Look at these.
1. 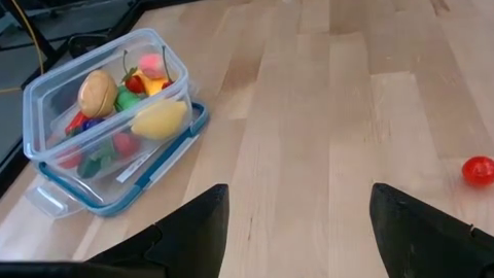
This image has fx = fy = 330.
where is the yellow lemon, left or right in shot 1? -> left
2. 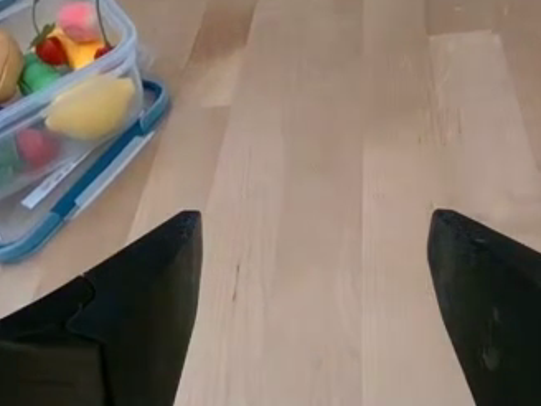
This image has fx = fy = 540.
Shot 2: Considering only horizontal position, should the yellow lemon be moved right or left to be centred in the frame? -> right
